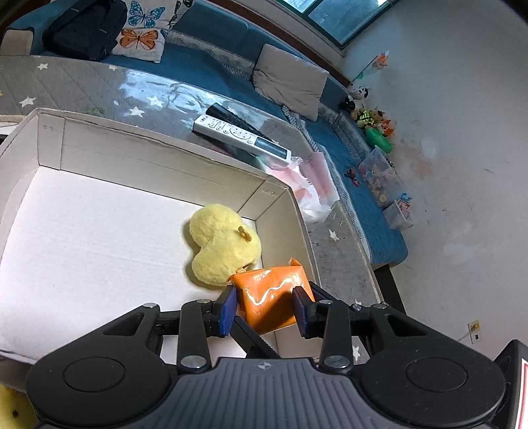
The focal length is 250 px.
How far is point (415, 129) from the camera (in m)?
1.605
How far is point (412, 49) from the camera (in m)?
1.511
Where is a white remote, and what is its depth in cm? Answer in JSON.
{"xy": [241, 135], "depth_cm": 34.1}
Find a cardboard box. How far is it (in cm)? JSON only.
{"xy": [148, 158], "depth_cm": 19.9}
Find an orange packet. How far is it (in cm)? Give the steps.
Location: (272, 297)
Opposite edges: (263, 268), (283, 327)
Span in pixels = sqrt((283 - 263)^2 + (327 - 268)^2) = 62 px
Physical span: about 4.0 cm
Depth = focal length * physical span / span in pixels = 250 * 4.0 / 62 = 16.1 cm
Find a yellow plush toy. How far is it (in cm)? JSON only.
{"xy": [221, 246], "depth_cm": 20.0}
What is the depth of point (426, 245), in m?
1.543
